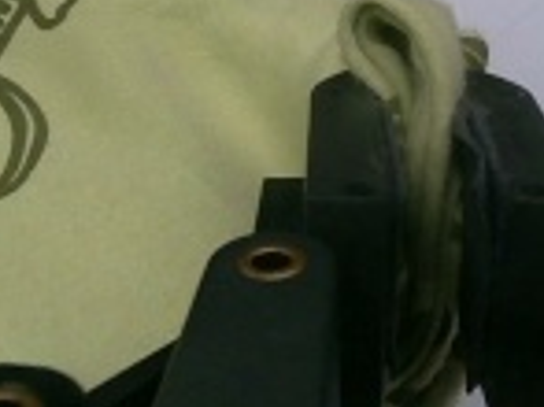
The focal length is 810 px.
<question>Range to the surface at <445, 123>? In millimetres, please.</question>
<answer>94 millimetres</answer>
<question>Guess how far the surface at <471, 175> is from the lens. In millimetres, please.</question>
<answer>86 millimetres</answer>
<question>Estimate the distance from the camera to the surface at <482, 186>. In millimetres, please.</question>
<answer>84 millimetres</answer>
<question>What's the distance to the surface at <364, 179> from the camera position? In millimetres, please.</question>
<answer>81 millimetres</answer>
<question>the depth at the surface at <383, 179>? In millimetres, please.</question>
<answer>81 millimetres</answer>
